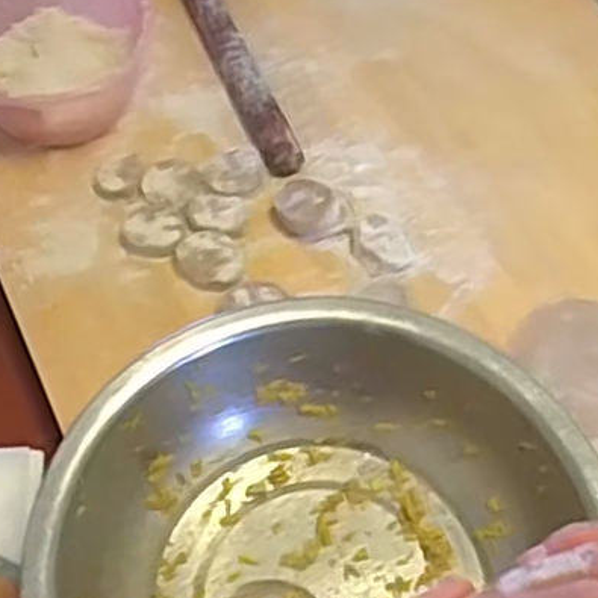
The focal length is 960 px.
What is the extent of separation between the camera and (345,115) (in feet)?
2.510

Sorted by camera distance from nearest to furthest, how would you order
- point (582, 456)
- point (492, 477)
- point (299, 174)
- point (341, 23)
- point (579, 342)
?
point (582, 456)
point (492, 477)
point (579, 342)
point (299, 174)
point (341, 23)

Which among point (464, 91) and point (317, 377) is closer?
point (317, 377)

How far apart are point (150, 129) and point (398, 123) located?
0.195m

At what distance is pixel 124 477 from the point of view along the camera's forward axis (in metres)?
0.555

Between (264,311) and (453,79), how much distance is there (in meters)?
0.315

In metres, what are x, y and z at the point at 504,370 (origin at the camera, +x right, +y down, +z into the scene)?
(0.118, 0.041, 0.556)

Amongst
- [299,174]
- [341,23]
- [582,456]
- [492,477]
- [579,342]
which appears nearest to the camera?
[582,456]

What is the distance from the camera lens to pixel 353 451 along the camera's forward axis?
0.618 meters

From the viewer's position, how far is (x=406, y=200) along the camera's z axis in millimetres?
729

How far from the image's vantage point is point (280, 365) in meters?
0.593

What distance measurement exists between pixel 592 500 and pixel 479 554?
9.2cm

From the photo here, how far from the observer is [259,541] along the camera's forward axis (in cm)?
58.1

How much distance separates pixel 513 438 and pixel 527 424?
0.014m

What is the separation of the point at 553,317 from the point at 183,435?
26.6 cm

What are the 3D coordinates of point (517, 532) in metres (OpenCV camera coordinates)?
(0.129, 0.138, 0.573)

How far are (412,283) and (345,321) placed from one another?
0.115 meters

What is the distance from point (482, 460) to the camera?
0.582 m

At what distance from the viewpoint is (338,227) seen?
699 millimetres

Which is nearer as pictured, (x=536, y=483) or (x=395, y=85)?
(x=536, y=483)

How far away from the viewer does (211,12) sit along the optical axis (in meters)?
0.800

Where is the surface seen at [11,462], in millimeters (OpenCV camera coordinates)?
(-195, 111, 644)
